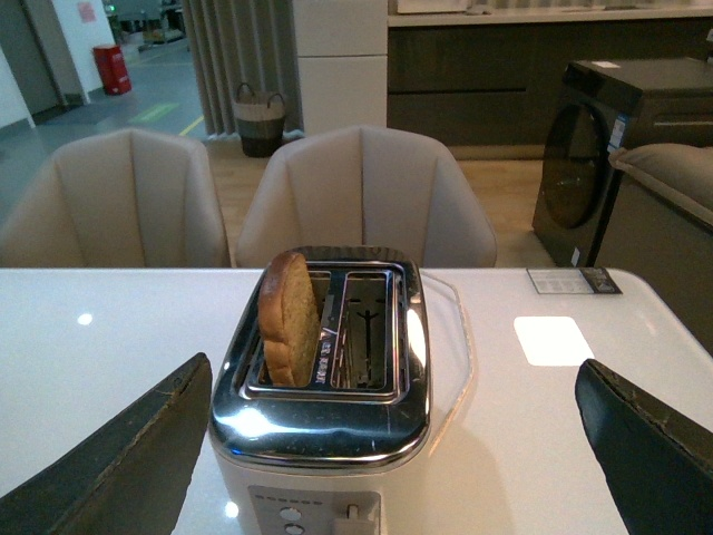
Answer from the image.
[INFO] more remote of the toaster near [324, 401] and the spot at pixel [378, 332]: The spot at pixel [378, 332]
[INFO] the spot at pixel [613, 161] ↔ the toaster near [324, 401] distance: 1650 millimetres
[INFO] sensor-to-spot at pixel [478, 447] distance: 479 millimetres
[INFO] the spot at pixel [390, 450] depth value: 259 millimetres
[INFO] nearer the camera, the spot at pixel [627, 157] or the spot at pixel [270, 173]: The spot at pixel [270, 173]
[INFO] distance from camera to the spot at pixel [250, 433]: 273 millimetres
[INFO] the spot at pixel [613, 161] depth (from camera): 1562 millimetres
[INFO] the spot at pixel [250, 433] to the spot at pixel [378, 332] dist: 176 millimetres
